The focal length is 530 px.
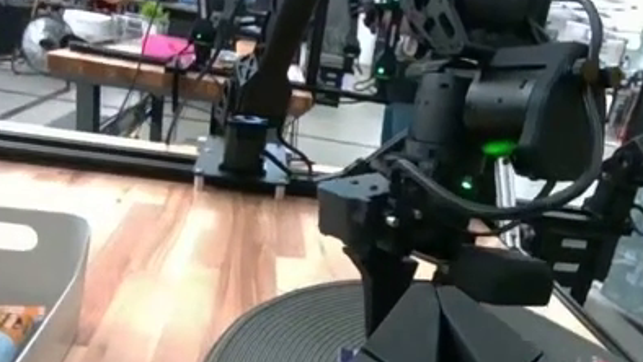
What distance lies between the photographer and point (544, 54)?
0.299m

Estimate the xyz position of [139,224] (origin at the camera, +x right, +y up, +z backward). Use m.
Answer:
(-0.200, -0.050, -0.620)

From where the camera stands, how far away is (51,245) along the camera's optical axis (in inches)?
16.34

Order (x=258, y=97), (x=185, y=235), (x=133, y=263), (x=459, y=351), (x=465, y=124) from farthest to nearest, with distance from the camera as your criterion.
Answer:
1. (x=258, y=97)
2. (x=185, y=235)
3. (x=133, y=263)
4. (x=465, y=124)
5. (x=459, y=351)

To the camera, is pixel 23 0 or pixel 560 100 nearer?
pixel 560 100

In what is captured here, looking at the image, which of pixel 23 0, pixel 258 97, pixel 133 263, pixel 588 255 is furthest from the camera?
pixel 23 0

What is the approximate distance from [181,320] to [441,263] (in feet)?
0.762

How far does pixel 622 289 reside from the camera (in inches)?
104.47

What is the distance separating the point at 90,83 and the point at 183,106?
11.46 inches

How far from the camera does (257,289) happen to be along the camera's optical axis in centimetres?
51.3

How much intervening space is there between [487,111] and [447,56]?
0.055 meters

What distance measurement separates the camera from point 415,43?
1.217 ft

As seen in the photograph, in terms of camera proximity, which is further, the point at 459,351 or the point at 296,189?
the point at 296,189

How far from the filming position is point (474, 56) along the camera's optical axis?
1.114 feet

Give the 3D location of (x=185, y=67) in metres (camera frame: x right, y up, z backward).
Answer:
(-0.459, 0.388, -1.936)

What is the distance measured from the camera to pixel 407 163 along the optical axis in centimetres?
33.4

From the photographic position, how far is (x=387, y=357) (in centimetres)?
7.0

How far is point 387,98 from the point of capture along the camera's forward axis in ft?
6.948

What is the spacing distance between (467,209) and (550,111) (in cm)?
7.3

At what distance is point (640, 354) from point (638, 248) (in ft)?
8.289

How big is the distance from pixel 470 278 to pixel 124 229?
16.66 inches

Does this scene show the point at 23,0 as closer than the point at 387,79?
No

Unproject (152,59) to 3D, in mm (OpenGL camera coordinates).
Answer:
(-581, 422, -1984)
